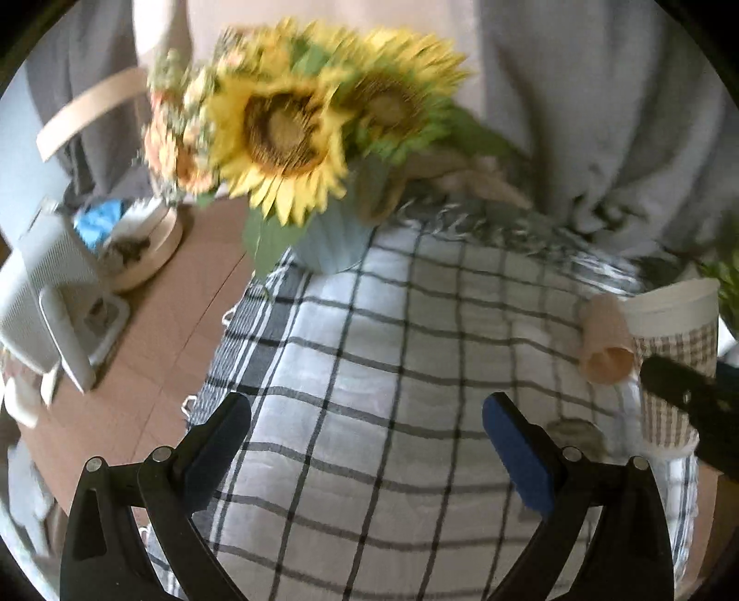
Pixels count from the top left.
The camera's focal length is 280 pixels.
From where the camera stands, is the surface at column 606, row 279 or the surface at column 137, row 316 closer?

The surface at column 137, row 316

Work out whether the surface at column 560, row 516 or the surface at column 338, row 182 is the more distant one.

The surface at column 338, row 182

Please tell me whether the surface at column 372, row 396 or the surface at column 396, row 267 is farther from the camera.

The surface at column 396, row 267

Give the depth of the surface at column 179, row 513 relative to the camera. I need it in millimeters.

~42 millimeters

What's the as-the-crow-flies distance from the surface at column 137, row 316 to the surface at column 338, row 182 (millimeters)?

~337 millimeters

